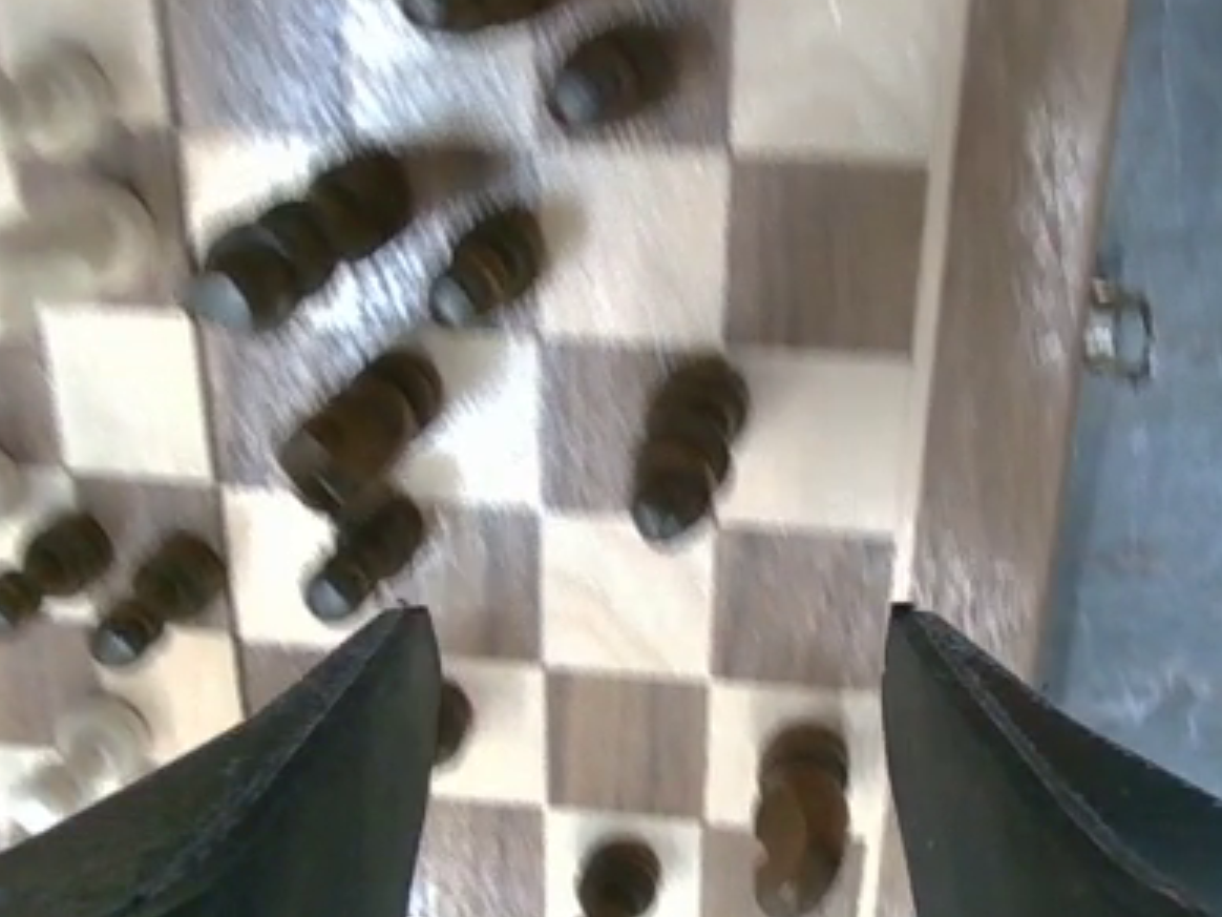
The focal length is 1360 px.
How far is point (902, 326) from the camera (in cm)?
21.1
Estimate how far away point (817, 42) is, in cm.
19.6
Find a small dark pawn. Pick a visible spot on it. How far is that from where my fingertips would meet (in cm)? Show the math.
Where the fingertips would meet: at (655, 643), depth ~ 14.9 cm
Small dark pawn: at (174, 590), depth ~ 23.6 cm
Forward = object depth - fingertip depth = 23.6 - 14.9 = 8.7 cm
Right of the fingertips ~ -8.5 cm
Down from the fingertips ~ 0.1 cm
Straight-line distance = sqrt(forward**2 + right**2 + down**2) = sqrt(8.7**2 + (-8.5)**2 + 0.1**2) = 12.2 cm
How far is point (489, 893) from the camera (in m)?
0.266
